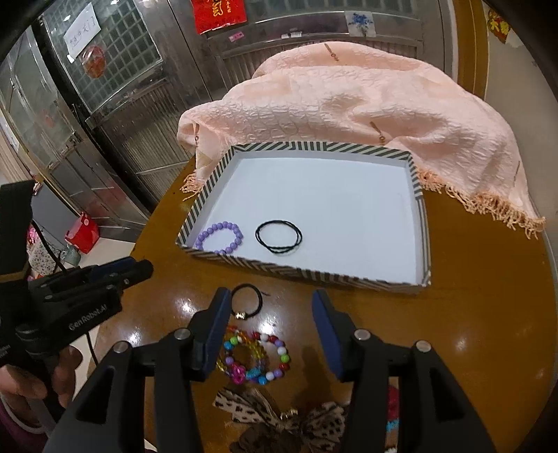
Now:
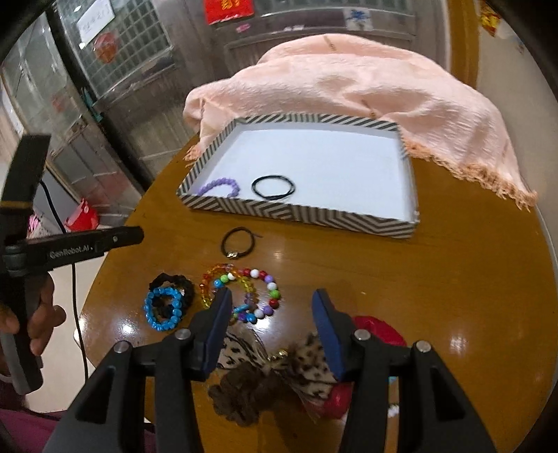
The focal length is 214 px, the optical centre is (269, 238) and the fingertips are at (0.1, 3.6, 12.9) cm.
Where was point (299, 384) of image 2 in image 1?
[308, 439]
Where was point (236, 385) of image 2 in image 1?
[253, 442]
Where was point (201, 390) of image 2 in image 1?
[221, 444]
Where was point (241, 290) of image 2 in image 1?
[252, 355]
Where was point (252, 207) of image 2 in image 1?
[258, 265]
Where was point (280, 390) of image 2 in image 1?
[292, 448]
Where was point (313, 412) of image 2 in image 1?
out of view
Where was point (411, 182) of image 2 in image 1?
[424, 233]
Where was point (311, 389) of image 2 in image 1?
[319, 443]
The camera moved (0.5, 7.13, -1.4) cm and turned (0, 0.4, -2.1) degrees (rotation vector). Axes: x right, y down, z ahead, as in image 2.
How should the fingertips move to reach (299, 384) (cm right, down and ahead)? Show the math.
In image 1: (308, 439)
Lens distortion: too large to triangulate
Depth by eye ~ 14.6 cm
Right of the camera ~ 2.4 cm
Down from the camera ~ 12.2 cm
From the fingertips = (right, down, depth) - fingertips = (2.4, 12.2, 14.6) - (0.1, 3.6, 12.9) = (2.3, 8.6, 1.7) cm
If I closed now, would that point be between the fingertips? no
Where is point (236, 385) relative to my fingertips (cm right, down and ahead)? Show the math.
In image 1: (253, 442)
Lens distortion: too large to triangulate
Depth by eye ~ 14.6 cm
Right of the camera ~ -2.8 cm
Down from the camera ~ 12.2 cm
From the fingertips = (right, down, depth) - fingertips = (-2.8, 12.2, 14.6) - (0.1, 3.6, 12.9) = (-2.9, 8.6, 1.7) cm
If I closed now, would that point be between the fingertips? no
